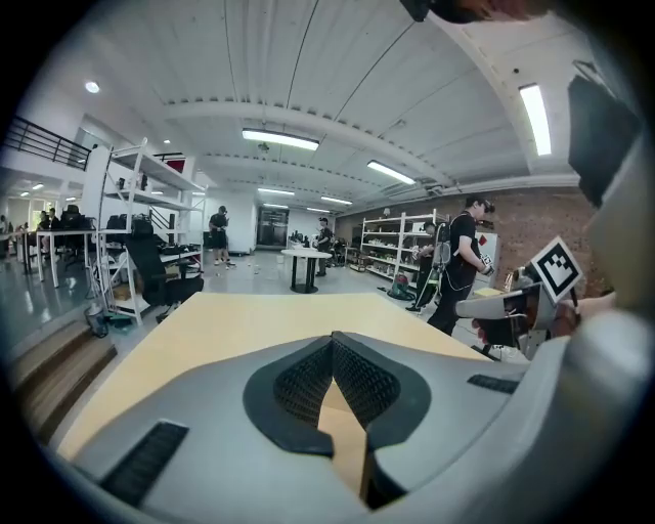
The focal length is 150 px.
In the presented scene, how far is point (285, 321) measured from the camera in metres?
0.524

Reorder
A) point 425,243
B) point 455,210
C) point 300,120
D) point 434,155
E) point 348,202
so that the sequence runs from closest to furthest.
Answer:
point 300,120
point 434,155
point 455,210
point 425,243
point 348,202

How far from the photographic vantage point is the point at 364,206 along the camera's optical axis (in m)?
5.445

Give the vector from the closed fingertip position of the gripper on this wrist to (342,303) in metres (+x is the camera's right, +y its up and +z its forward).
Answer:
(0.053, -0.158, 0.634)

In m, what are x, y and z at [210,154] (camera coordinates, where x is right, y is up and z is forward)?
(-2.663, 2.383, 2.518)

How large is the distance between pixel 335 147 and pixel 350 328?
10.238 ft

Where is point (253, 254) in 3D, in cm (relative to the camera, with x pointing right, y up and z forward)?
(-291.9, 24.4, 553.2)

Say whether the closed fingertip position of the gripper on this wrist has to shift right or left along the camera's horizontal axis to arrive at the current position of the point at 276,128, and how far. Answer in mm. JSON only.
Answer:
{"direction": "left", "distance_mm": 855}

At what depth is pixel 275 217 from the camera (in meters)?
5.254

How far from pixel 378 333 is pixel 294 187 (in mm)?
5419

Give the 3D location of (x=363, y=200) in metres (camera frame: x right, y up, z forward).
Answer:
(1.196, 2.142, 5.169)

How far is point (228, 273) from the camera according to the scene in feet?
10.374

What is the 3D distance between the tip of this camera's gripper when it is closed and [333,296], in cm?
72.4

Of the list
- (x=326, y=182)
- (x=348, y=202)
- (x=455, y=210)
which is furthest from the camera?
(x=348, y=202)

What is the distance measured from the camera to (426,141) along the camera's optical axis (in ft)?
6.106

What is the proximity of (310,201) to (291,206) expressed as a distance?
0.722 m

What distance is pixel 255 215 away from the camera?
507.1 centimetres

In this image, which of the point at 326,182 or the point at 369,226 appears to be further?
the point at 369,226

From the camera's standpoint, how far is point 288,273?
3864mm

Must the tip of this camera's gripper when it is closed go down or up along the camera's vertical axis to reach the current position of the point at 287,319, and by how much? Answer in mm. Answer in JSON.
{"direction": "down", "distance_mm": 167}

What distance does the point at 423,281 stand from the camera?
224.0 centimetres

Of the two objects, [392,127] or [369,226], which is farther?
[369,226]

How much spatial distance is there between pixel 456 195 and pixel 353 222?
3.460 meters

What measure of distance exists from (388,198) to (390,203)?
331 millimetres

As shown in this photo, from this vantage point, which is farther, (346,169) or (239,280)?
(346,169)

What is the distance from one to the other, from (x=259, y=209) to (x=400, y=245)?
186.89 inches

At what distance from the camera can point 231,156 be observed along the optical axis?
2.758 metres
